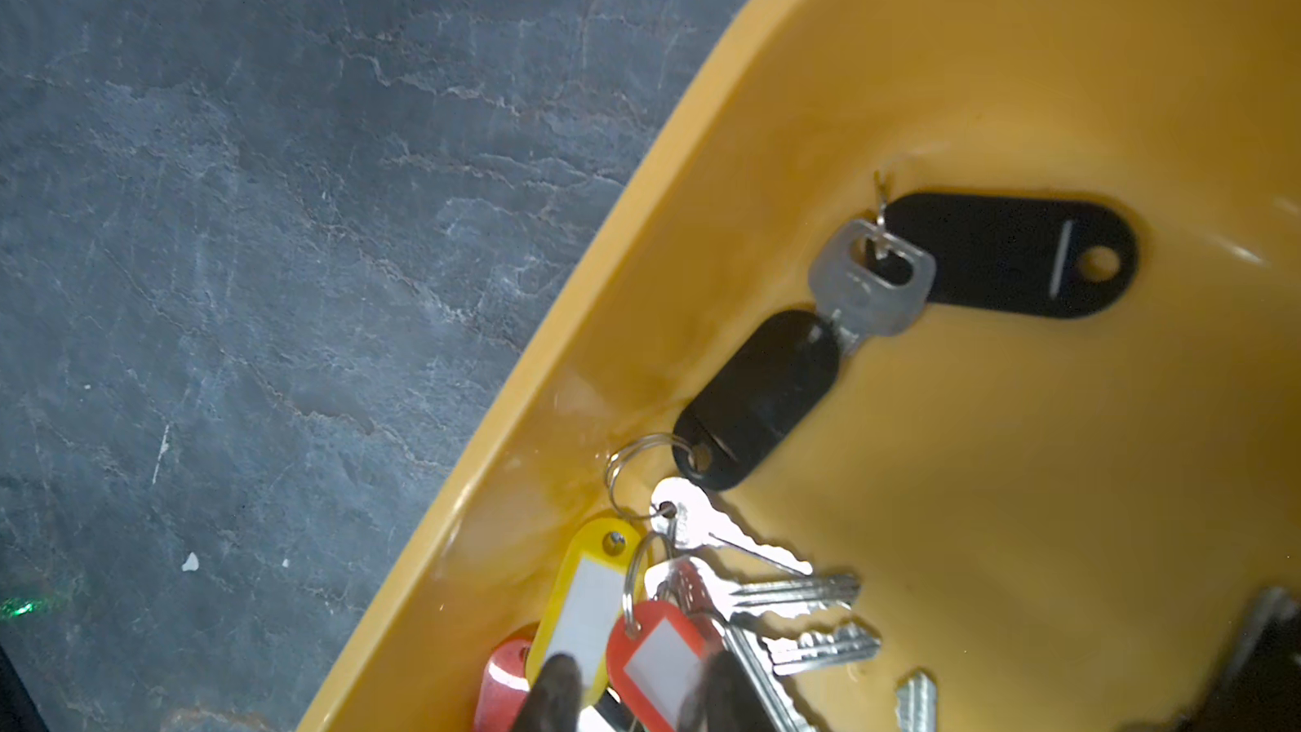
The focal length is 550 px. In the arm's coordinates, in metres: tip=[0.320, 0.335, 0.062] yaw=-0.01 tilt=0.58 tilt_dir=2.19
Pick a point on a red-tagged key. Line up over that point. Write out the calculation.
Red-tagged key: at (659, 657)
Spot straight below the gripper: (711, 570)
Error right in the image: about -0.009 m
Error up in the image: about -0.015 m
Image right, in the arm's axes = (cos(yaw), sin(yaw)) = (cos(-0.01), sin(-0.01)) = (1.000, -0.010)
Image up, in the arm's axes = (-sin(yaw), cos(yaw)) = (0.010, 1.000)
Move = error right * image right + error up * image up = -0.009 * (1.000, -0.010) + (-0.015) * (0.010, 1.000) = (-0.009, -0.015) m
Target = tip + move = (0.320, 0.335) + (-0.009, -0.015) = (0.311, 0.320) m
Length of the move = sqrt((-0.009)^2 + (-0.015)^2) = 0.017 m
Lined up before the move (within 0.02 m)? 0.017 < 0.02, so yes
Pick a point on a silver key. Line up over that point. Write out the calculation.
Silver key: at (872, 307)
Spot straight below the gripper: (711, 570)
Error right in the image: about 0.036 m
Error up in the image: about 0.061 m
Image right, in the arm's axes = (cos(yaw), sin(yaw)) = (cos(-0.01), sin(-0.01)) = (1.000, -0.010)
Image up, in the arm's axes = (-sin(yaw), cos(yaw)) = (0.010, 1.000)
Move = error right * image right + error up * image up = 0.036 * (1.000, -0.010) + 0.061 * (0.010, 1.000) = (0.037, 0.061) m
Target = tip + move = (0.320, 0.335) + (0.037, 0.061) = (0.357, 0.396) m
Length of the move = sqrt(0.037^2 + 0.061^2) = 0.071 m
Lined up before the move (within 0.02 m)? 0.071 >= 0.02, so no
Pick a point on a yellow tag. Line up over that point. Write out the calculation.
Yellow tag: at (588, 586)
Spot straight below the gripper: (711, 570)
Error right in the image: about -0.032 m
Error up in the image: about -0.006 m
Image right, in the arm's axes = (cos(yaw), sin(yaw)) = (cos(-0.01), sin(-0.01)) = (1.000, -0.010)
Image up, in the arm's axes = (-sin(yaw), cos(yaw)) = (0.010, 1.000)
Move = error right * image right + error up * image up = -0.032 * (1.000, -0.010) + (-0.006) * (0.010, 1.000) = (-0.032, -0.006) m
Target = tip + move = (0.320, 0.335) + (-0.032, -0.006) = (0.288, 0.329) m
Length of the move = sqrt((-0.032)^2 + (-0.006)^2) = 0.033 m
Lined up before the move (within 0.02 m)? 0.033 >= 0.02, so no
